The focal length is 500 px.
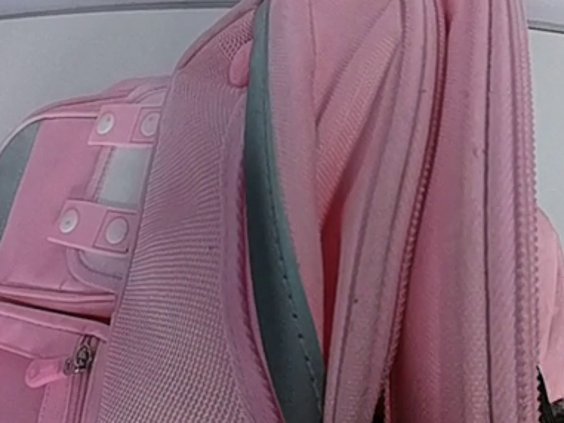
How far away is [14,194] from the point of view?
0.342 meters

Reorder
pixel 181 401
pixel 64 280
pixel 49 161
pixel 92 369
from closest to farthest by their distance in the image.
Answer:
pixel 181 401
pixel 92 369
pixel 64 280
pixel 49 161

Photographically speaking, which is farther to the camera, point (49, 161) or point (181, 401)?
point (49, 161)

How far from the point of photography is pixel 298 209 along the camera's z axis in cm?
10.5

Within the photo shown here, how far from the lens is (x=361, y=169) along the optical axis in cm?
10.1

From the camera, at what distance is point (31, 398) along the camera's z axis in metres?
0.267

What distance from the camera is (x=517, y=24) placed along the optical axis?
0.307 feet

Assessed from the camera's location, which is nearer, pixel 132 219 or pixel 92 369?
pixel 92 369

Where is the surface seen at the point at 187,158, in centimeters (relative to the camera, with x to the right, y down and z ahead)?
(-3.4, -1.8, 17.6)

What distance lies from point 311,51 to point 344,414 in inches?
3.52

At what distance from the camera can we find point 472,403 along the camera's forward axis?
0.243ft

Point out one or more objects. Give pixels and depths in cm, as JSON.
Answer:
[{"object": "pink fabric folds", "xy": [363, 207], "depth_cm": 9.2}]

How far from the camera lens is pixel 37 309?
29.5cm

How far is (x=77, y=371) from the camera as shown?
0.879ft

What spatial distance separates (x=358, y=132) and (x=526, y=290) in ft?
0.171

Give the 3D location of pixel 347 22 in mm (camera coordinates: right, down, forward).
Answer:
(17, -50, 126)

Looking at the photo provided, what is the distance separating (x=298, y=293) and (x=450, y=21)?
0.068m
